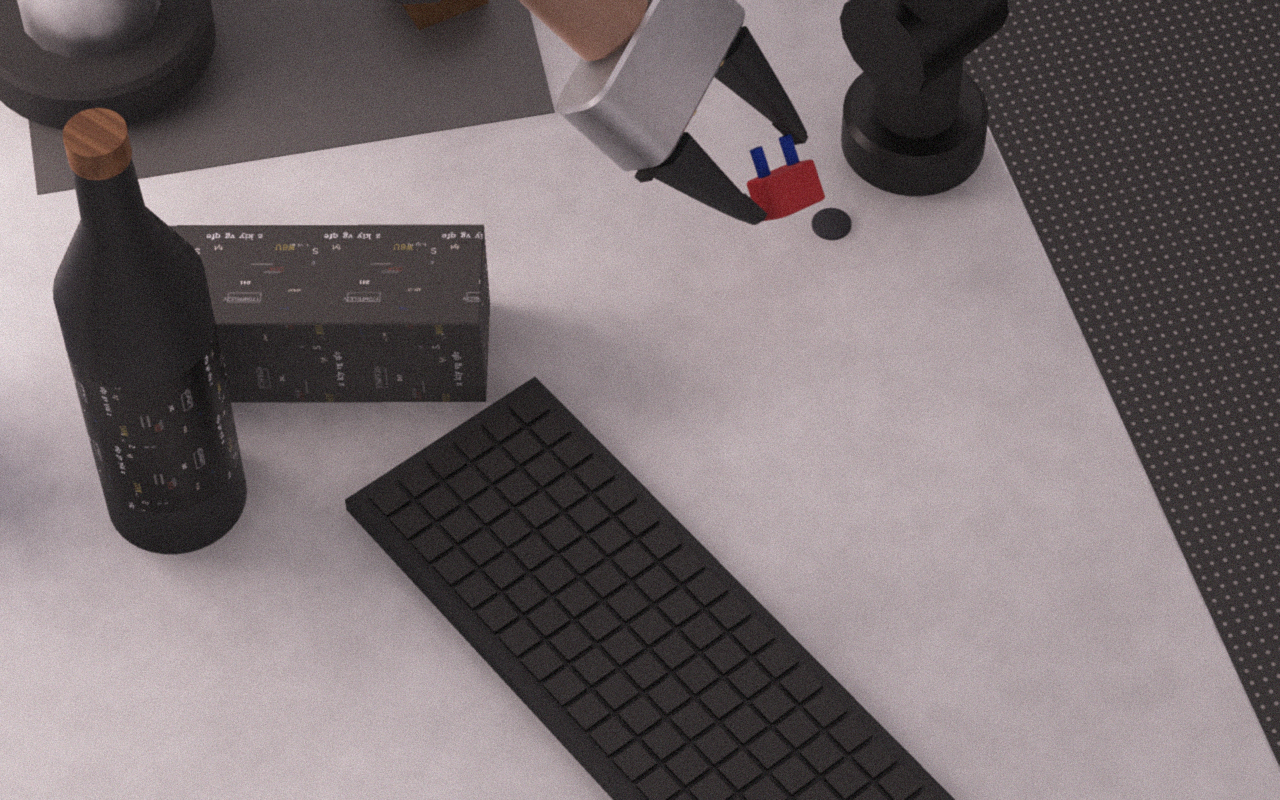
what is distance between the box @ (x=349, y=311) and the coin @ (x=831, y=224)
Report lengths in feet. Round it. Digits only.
1
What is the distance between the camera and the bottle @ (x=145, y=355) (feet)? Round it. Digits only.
5
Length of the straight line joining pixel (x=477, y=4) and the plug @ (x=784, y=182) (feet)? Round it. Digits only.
1
